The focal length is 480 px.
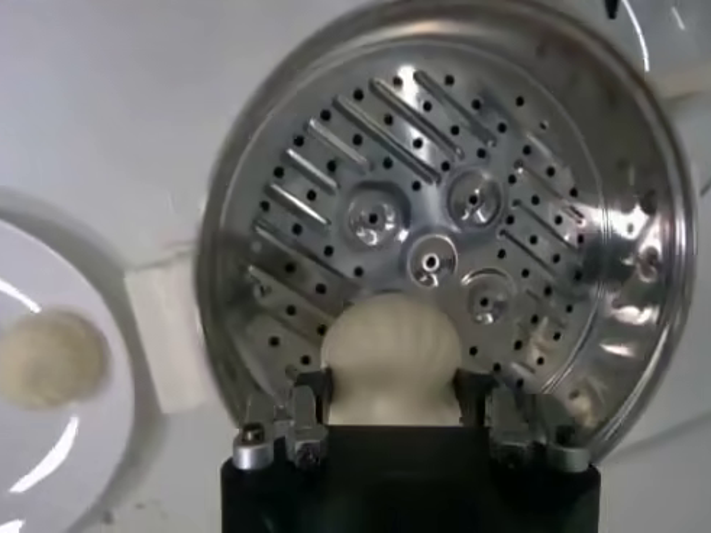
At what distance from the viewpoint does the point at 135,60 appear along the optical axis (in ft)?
1.251

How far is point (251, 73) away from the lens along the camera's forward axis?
0.402 m

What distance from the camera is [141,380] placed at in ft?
1.383

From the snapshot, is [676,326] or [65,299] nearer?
[676,326]

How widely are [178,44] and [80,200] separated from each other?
149mm

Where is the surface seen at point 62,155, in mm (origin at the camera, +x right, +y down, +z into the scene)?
(-231, -87, 380)

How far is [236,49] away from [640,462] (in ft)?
2.024

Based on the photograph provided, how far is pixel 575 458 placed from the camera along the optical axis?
0.141 metres

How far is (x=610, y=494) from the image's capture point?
50.6 cm

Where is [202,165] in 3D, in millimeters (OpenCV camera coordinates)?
(-129, -85, 403)

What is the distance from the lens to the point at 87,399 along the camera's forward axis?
40.5cm

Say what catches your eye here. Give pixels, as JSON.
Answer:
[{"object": "perforated tray", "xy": [439, 259]}]

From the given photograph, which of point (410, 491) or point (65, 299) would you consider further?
point (65, 299)

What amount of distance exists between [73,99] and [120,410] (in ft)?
0.851

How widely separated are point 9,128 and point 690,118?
647mm

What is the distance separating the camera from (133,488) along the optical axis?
43.4 cm

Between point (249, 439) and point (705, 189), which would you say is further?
point (705, 189)

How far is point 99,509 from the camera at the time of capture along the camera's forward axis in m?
0.431
